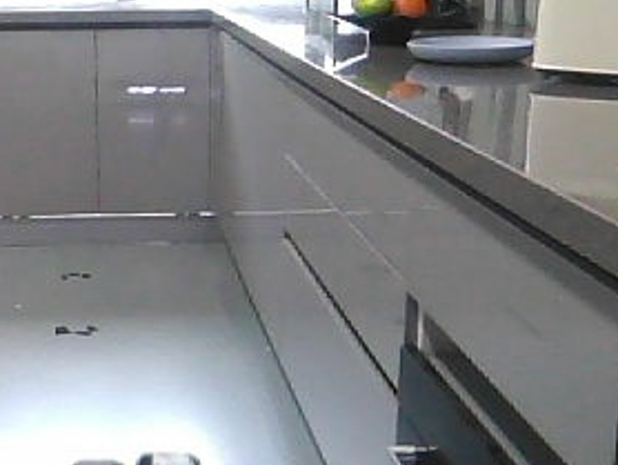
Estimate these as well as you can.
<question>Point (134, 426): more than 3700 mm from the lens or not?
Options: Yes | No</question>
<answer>No</answer>
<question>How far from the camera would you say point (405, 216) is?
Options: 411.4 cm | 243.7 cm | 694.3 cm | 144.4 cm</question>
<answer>144.4 cm</answer>
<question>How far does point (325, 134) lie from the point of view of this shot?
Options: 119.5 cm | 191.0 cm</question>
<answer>191.0 cm</answer>
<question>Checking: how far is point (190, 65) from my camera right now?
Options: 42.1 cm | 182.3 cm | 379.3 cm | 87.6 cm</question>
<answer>379.3 cm</answer>
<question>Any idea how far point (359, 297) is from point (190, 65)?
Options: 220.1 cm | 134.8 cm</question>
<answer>220.1 cm</answer>
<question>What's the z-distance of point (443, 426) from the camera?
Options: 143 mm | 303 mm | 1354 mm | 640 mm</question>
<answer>1354 mm</answer>
